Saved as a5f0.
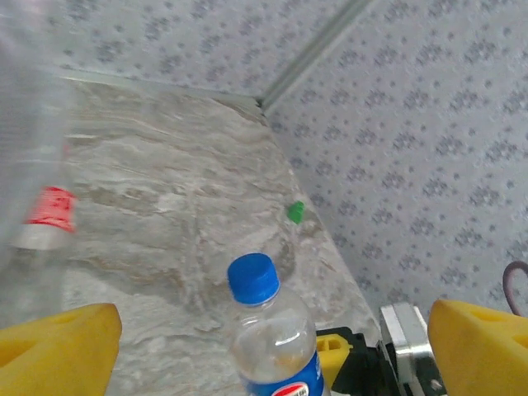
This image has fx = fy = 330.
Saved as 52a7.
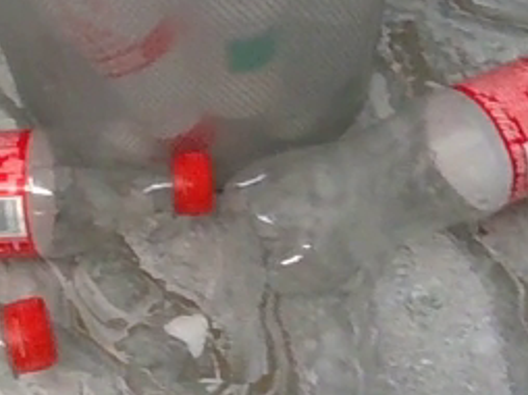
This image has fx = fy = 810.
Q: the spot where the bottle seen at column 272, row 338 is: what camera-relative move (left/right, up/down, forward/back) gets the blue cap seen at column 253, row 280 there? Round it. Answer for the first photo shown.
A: right: 1 centimetre, then down: 4 centimetres, then forward: 1 centimetre
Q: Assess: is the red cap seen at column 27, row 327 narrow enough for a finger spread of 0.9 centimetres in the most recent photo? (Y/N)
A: N
